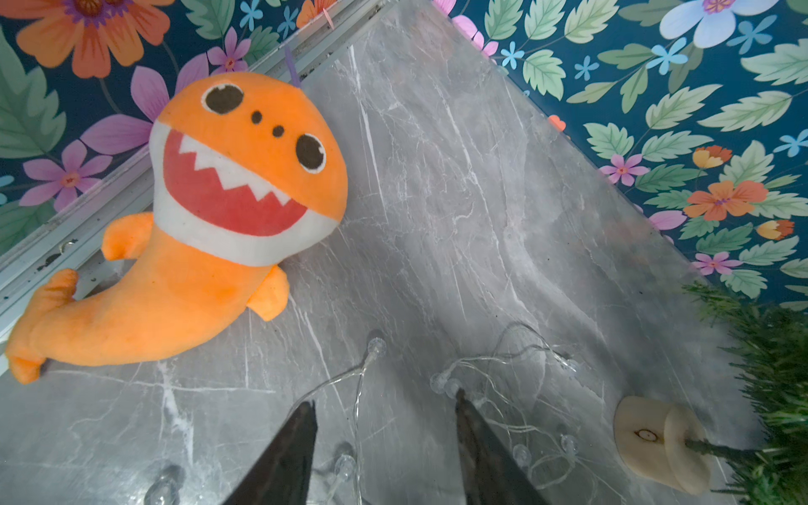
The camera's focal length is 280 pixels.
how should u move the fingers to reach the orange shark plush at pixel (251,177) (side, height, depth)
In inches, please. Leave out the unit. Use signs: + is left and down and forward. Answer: 3.1, -2.0, 3.9
